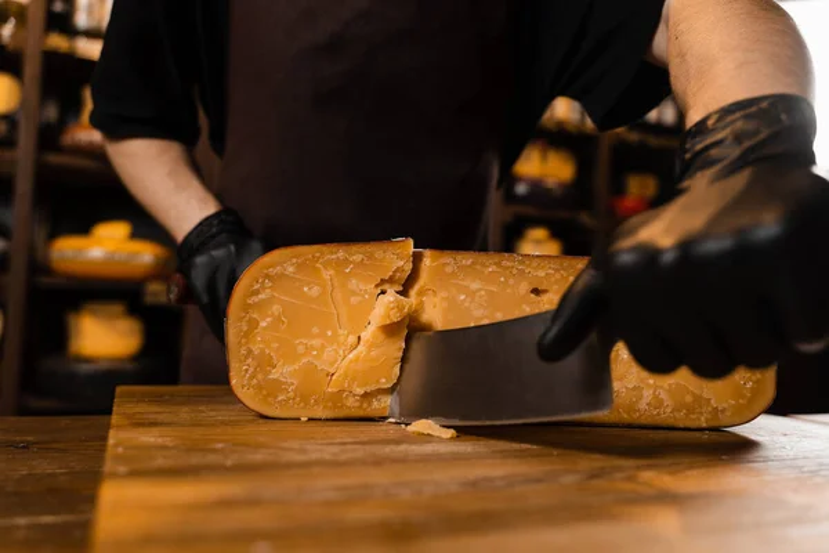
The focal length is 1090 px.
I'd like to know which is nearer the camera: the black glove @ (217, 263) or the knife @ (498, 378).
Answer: the knife
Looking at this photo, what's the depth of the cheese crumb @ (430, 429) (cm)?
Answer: It's about 67.2 cm away.
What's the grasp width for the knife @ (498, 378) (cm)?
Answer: About 6.2 cm, judging by the image.
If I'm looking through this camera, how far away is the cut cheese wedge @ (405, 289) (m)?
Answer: Its depth is about 0.753 m.
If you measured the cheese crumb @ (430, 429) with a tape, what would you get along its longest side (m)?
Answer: Somewhere around 0.031 m.
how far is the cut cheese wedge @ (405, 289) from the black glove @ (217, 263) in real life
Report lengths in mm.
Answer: I'd say 161 mm.
